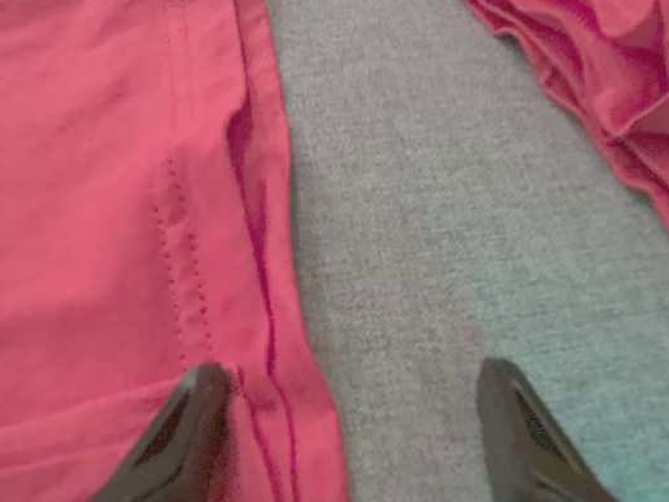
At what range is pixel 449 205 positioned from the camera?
12.1 centimetres

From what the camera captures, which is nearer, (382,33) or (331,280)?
(331,280)

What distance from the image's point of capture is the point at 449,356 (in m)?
0.100

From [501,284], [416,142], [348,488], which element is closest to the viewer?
[348,488]

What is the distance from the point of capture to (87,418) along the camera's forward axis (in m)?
0.096

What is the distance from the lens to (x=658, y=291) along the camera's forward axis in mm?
106

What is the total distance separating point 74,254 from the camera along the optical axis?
0.380ft

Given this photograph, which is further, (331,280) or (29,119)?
(29,119)

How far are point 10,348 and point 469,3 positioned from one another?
5.23 inches

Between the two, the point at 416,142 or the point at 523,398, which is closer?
the point at 523,398

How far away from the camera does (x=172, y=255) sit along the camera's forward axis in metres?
0.113

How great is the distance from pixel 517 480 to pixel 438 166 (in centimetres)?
6.9

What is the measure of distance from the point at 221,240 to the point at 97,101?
0.056m

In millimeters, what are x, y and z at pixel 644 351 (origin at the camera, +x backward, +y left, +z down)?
(-98, -50, 16)

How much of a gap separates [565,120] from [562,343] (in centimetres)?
5.6

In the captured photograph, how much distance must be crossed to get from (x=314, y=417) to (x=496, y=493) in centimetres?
2.9

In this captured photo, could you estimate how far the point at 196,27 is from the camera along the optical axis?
15.4 centimetres

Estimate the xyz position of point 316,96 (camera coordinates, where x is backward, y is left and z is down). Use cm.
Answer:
(-14.5, 0.4, -3.4)

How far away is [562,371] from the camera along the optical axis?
0.318 ft

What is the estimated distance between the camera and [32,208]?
126mm

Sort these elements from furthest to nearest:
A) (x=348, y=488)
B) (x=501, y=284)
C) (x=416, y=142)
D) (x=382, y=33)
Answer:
(x=382, y=33), (x=416, y=142), (x=501, y=284), (x=348, y=488)

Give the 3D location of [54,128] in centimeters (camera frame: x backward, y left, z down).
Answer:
(-14.0, 6.1, -2.6)

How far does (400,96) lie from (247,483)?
0.092m
